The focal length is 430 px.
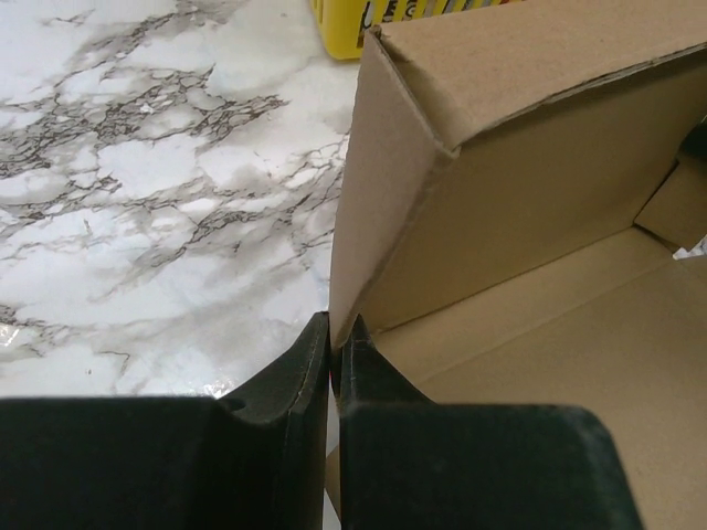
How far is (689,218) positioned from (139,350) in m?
0.286

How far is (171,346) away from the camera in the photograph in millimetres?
234

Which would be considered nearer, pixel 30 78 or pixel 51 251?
pixel 51 251

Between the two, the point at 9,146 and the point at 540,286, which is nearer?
the point at 540,286

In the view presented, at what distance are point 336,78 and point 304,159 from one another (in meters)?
0.075

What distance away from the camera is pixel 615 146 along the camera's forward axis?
6.40 inches

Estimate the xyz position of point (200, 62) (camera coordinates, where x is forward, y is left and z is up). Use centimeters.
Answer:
(29.8, 10.8, 14.5)

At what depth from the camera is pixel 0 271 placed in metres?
0.230

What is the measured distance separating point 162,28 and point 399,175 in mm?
312

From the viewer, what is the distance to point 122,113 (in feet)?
0.900

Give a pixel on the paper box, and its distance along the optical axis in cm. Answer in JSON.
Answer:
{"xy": [530, 144], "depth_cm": 13.5}

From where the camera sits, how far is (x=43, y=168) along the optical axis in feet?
0.830

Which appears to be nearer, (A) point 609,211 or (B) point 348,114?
(A) point 609,211

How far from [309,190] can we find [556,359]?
175mm

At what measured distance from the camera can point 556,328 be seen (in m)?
0.194

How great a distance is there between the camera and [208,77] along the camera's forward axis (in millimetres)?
295

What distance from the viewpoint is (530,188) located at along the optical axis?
0.503 feet

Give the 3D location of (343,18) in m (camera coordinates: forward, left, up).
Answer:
(0.273, 0.009, 0.161)
